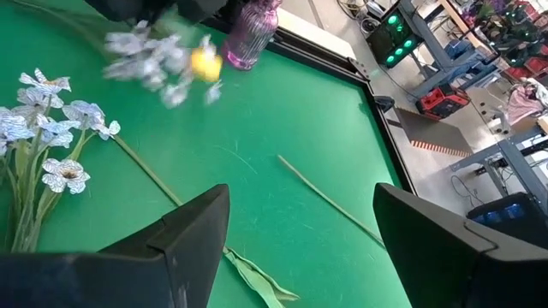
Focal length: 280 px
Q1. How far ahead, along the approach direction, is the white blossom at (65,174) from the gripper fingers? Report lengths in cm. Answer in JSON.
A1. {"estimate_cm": 11.6}

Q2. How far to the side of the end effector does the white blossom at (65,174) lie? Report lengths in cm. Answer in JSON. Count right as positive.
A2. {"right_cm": -18.7}

